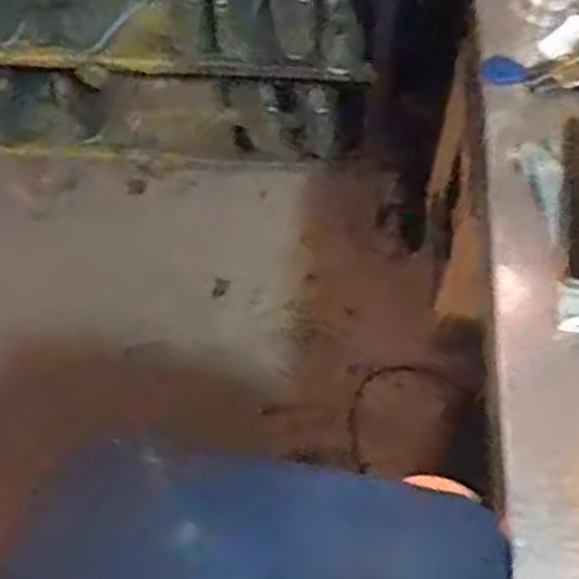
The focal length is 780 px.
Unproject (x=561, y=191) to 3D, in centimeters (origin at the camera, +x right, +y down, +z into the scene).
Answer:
(21.2, -7.6, 60.1)

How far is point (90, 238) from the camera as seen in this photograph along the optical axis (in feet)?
4.759

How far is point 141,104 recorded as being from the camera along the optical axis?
1294mm

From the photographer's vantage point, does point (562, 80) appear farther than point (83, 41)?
No

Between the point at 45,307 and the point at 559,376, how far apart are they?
100.4 cm

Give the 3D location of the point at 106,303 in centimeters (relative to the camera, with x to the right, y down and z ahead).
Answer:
(-34.0, 2.6, 145.0)

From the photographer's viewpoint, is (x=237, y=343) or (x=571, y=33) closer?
(x=571, y=33)

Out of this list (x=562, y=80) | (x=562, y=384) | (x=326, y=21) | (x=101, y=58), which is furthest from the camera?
(x=101, y=58)

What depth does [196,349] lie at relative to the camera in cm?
141.3

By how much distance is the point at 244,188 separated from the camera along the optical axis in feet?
4.511

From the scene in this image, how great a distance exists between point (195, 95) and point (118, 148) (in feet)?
0.550

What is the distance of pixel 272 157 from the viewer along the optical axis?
1.342 metres

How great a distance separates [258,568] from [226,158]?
976mm

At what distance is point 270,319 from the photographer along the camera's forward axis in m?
1.370

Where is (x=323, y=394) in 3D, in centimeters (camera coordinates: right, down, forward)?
(5.8, 17.9, 134.1)

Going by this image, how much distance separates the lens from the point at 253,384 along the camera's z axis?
1379 mm

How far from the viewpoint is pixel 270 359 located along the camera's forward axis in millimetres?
1368

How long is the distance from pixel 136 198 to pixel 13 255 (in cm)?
51.9

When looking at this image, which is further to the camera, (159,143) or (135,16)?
(159,143)

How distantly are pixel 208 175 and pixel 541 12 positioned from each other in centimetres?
76.5

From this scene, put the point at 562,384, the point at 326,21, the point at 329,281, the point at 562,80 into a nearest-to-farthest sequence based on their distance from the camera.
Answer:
the point at 562,80, the point at 562,384, the point at 326,21, the point at 329,281

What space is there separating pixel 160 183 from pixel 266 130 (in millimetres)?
216

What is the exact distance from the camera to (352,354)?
133.0cm
